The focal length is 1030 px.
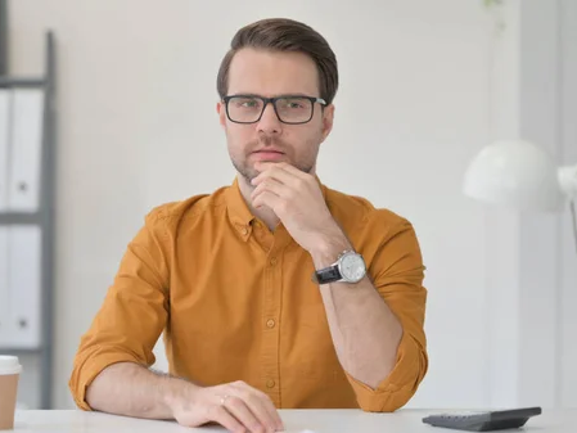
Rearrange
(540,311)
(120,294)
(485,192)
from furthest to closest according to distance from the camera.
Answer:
(540,311) > (120,294) > (485,192)

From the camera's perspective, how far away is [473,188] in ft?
4.78

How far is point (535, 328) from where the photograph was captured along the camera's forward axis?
3.21 m

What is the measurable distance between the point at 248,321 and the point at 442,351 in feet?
4.92

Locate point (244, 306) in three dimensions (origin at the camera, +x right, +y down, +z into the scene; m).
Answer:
(-0.09, 0.18, 2.08)

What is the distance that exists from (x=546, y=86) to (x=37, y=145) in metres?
1.60

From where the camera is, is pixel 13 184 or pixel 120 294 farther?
pixel 13 184

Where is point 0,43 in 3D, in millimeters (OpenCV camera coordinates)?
(-926, -558, 3287)

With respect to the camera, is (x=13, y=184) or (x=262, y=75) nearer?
(x=262, y=75)

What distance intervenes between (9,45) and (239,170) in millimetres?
1591

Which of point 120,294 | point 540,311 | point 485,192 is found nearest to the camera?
point 485,192

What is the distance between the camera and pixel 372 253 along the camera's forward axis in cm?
211

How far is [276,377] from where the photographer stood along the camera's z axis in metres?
2.04

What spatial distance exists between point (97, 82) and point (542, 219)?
1504mm

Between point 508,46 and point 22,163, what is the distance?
1.60 m

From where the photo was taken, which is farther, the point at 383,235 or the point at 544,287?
the point at 544,287

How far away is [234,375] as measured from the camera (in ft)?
6.81

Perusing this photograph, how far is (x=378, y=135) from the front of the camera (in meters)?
3.46

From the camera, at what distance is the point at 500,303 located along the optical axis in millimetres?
3332

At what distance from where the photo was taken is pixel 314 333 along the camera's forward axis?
6.75 ft

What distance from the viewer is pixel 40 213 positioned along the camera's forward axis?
3.32 meters

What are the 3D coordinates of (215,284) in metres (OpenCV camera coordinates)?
(-0.15, 0.14, 2.09)

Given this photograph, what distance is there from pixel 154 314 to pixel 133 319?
0.05 metres
